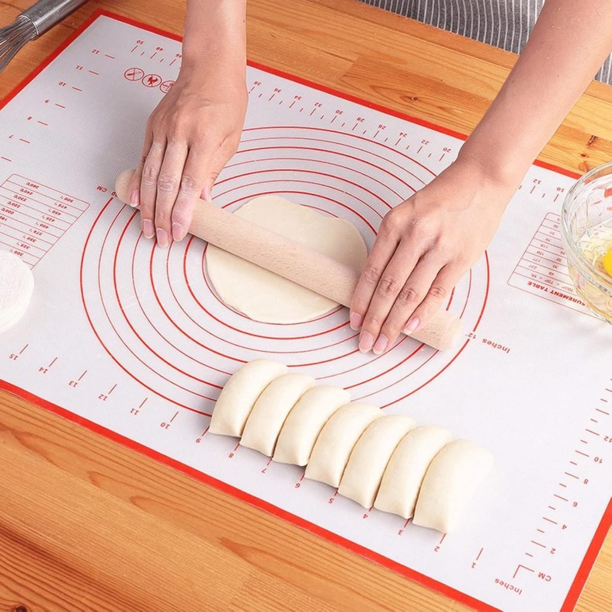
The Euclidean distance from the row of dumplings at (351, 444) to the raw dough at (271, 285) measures 163 mm.
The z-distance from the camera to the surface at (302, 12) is 1144 mm.
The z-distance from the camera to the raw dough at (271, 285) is 944 mm.
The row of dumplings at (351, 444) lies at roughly 833 mm from the camera.
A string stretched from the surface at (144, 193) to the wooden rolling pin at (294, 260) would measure 133 mm.
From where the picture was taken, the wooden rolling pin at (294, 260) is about 922 mm away.
